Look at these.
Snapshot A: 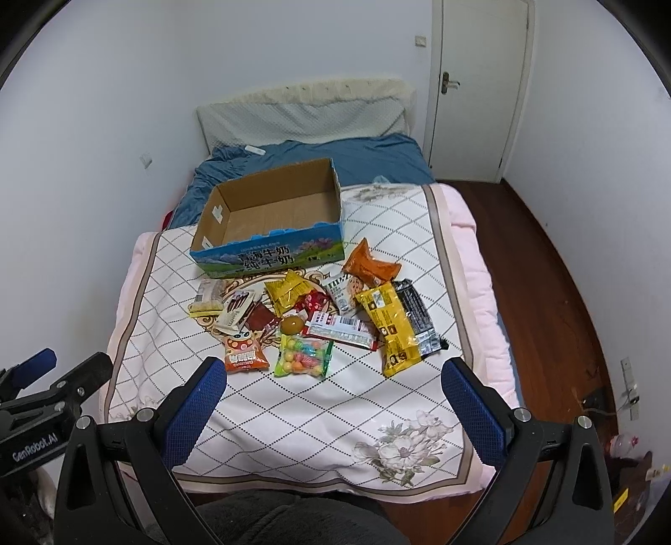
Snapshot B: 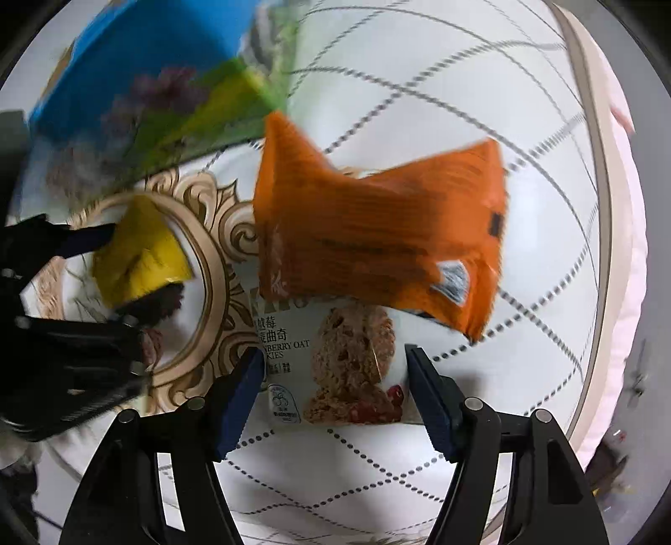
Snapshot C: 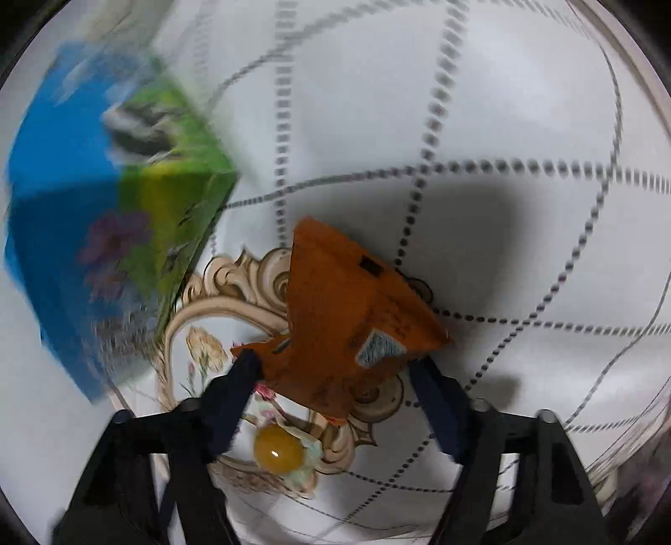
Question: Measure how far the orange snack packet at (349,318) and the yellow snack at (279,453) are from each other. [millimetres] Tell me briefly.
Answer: They're about 127 millimeters apart.

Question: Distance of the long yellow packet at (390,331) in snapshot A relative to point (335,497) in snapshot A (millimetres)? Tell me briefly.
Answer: 369 millimeters or so.

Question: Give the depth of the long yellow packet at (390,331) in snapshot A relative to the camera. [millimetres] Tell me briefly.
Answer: That's 405 millimeters.

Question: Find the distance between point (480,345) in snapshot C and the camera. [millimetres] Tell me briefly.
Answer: Depth: 93 millimeters.

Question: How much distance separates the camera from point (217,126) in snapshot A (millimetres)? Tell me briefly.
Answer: Estimated at 1461 millimeters.

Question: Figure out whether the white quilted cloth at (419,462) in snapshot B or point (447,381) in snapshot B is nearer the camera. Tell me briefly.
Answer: Point (447,381) in snapshot B, I think.

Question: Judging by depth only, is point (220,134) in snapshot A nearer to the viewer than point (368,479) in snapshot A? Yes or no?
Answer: no

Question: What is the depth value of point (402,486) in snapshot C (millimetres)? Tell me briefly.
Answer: Estimated at 117 millimeters.

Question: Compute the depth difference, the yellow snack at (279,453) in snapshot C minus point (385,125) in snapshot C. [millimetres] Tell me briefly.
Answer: Roughly 73 millimeters.

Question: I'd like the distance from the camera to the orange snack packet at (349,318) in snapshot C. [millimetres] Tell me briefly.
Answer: Depth: 87 millimeters.

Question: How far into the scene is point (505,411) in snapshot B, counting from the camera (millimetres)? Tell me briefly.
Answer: Point (505,411) in snapshot B sits about 98 millimeters away.

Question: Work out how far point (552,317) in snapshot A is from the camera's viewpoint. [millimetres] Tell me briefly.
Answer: Maybe 1232 millimeters.

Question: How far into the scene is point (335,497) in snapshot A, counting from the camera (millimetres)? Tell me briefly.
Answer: It's 394 millimeters away.

